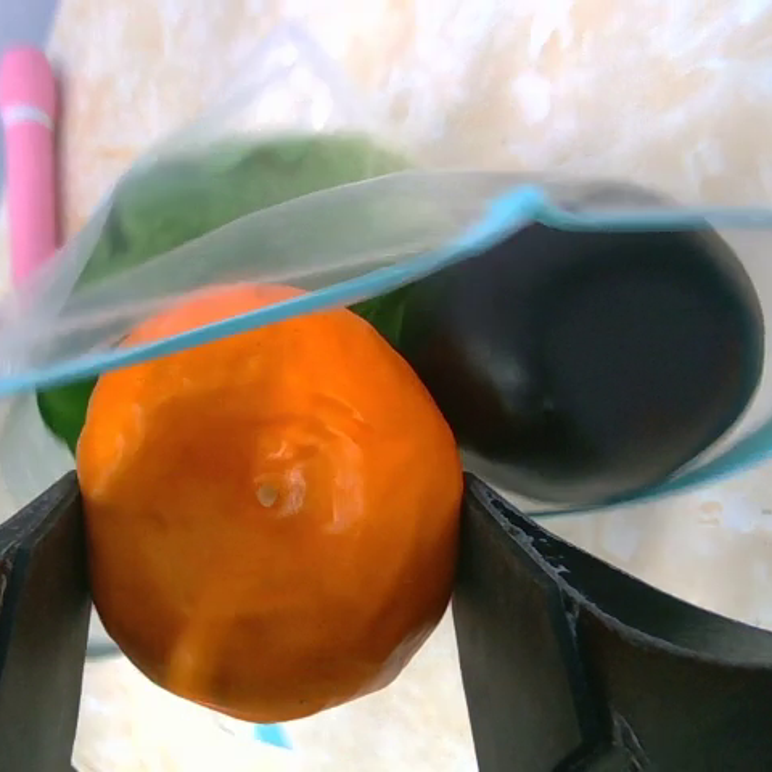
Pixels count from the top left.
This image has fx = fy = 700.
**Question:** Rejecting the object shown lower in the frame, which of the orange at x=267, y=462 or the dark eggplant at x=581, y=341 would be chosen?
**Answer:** the dark eggplant

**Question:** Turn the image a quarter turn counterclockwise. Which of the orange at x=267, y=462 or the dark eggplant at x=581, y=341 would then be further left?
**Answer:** the dark eggplant

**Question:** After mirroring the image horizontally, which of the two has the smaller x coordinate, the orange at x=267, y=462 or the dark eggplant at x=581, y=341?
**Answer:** the dark eggplant

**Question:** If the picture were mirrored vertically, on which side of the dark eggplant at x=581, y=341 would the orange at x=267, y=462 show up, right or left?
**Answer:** left

